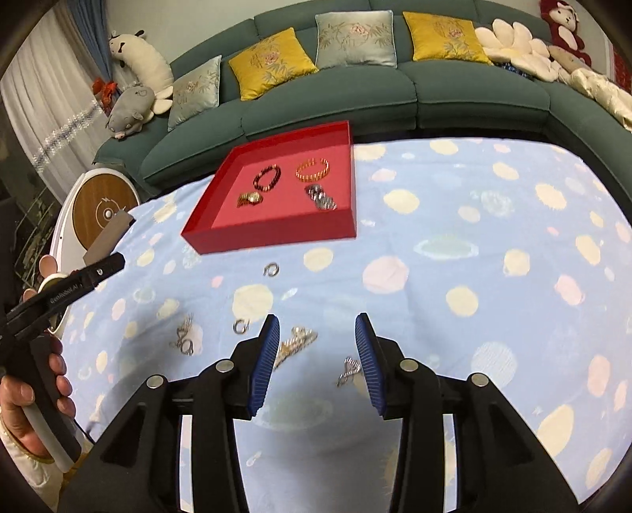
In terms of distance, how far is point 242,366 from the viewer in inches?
3.12

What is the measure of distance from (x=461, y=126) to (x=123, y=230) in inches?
49.49

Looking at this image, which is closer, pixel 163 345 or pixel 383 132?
pixel 163 345

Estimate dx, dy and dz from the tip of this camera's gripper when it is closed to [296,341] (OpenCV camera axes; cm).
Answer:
(-2.1, 4.5, 9.2)

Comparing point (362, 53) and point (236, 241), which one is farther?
point (362, 53)

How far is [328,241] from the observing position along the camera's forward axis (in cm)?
29.0

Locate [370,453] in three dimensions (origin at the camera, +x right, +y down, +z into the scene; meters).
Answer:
(0.043, 0.157, 0.143)

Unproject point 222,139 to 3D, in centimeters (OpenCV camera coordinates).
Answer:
(-40.5, -50.3, 90.8)

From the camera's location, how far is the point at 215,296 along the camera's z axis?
0.942ft

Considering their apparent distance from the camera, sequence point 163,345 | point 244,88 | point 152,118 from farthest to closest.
1. point 152,118
2. point 244,88
3. point 163,345

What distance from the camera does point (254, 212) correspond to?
36.9 centimetres

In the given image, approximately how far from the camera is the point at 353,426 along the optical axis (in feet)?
0.532

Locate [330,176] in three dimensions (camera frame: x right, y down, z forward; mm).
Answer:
(22, -126, 372)

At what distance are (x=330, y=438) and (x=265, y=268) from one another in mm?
204

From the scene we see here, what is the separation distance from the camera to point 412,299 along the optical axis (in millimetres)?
218

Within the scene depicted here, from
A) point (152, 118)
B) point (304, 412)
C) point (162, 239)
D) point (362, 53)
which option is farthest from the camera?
point (152, 118)

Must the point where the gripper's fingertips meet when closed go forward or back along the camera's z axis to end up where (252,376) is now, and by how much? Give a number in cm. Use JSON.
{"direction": "back", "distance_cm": 5.4}

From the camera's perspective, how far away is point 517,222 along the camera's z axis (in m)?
0.227

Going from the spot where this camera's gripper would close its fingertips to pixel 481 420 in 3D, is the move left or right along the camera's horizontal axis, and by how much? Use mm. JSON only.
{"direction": "right", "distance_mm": 47}

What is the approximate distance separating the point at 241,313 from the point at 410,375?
0.741 ft

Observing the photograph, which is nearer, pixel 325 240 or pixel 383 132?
pixel 325 240

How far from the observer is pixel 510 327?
16.6 cm

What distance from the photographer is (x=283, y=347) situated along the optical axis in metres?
0.221

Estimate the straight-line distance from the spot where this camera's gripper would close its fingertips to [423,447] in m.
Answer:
0.092

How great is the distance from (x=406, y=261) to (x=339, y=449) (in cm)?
19.5

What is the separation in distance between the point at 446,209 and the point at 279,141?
32.7cm

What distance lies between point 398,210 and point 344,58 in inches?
43.73
